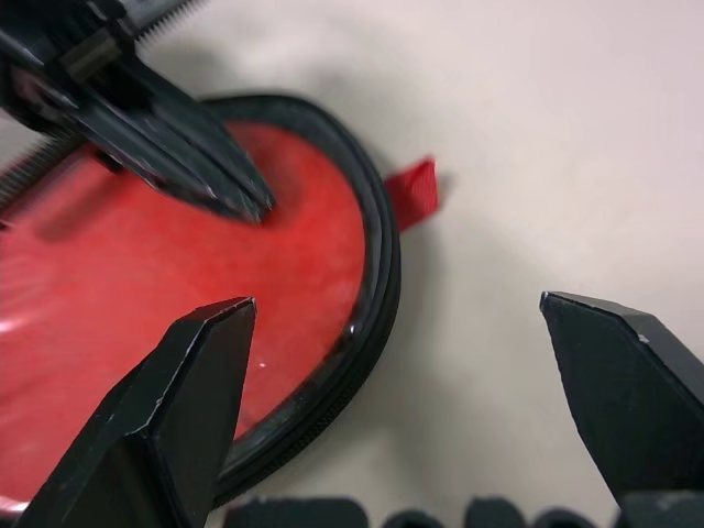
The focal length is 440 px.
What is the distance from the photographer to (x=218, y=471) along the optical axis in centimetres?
7.6

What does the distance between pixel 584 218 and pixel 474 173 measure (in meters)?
0.046

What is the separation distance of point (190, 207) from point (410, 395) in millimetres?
109

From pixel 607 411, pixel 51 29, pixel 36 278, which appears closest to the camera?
pixel 607 411

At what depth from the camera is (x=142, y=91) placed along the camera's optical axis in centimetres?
14.3

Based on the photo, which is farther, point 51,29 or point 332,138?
point 332,138

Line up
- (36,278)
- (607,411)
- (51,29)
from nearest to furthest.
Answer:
(607,411), (51,29), (36,278)

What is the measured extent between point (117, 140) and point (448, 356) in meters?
0.131

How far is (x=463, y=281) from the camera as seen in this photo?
157 mm

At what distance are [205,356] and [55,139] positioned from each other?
0.148 metres

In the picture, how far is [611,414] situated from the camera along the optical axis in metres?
0.075

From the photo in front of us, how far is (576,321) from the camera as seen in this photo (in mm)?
86

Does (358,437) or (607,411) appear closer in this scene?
(607,411)

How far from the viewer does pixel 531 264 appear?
0.518 ft

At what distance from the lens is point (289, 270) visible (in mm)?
153

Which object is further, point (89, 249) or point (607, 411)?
point (89, 249)

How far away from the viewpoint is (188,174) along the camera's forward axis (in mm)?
146

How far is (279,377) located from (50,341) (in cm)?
8.9

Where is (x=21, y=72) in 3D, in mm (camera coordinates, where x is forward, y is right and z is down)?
(126, -96, -57)

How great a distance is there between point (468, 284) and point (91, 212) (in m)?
0.152

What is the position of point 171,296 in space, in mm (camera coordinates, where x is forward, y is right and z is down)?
(156, -64, 12)

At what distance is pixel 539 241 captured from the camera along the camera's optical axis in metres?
0.162

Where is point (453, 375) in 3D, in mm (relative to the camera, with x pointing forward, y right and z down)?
(141, 35, 37)
